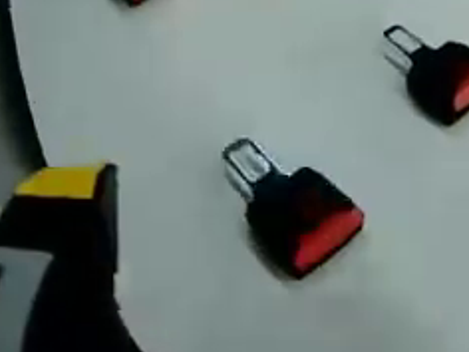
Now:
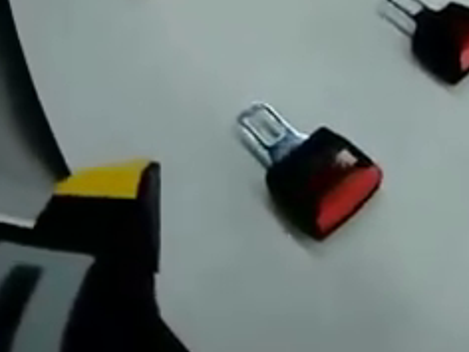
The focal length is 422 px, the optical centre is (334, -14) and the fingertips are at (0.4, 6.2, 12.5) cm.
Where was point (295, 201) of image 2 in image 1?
[274, 239]
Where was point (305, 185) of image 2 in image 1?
[285, 223]
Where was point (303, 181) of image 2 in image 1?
[282, 219]
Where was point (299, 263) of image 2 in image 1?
[277, 301]
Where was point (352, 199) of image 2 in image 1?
[332, 240]
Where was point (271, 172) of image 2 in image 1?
[251, 208]
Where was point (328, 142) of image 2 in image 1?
[310, 181]
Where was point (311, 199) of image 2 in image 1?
[289, 238]
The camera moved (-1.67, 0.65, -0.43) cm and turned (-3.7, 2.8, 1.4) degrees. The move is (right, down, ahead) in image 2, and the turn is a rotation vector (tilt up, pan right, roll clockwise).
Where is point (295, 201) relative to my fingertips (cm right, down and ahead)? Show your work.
Match in image 1: (274, 239)
Lens distortion: too large to triangulate
Estimated depth: about 19.3 cm
Right of the camera: about -2.0 cm
Down from the camera: about 10.9 cm
Offset = (right, down, depth) - fingertips = (-2.0, 10.9, 19.3) - (0.4, 6.2, 12.5) = (-2.4, 4.7, 6.8) cm
Is that point where the fingertips would close? no
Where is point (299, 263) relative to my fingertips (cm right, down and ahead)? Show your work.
Match in image 1: (277, 301)
Lens distortion: too large to triangulate
Estimated depth: about 18.5 cm
Right of the camera: about -1.8 cm
Down from the camera: about 14.5 cm
Offset = (right, down, depth) - fingertips = (-1.8, 14.5, 18.5) - (0.4, 6.2, 12.5) = (-2.2, 8.3, 6.0) cm
Is that point where the fingertips would close? no
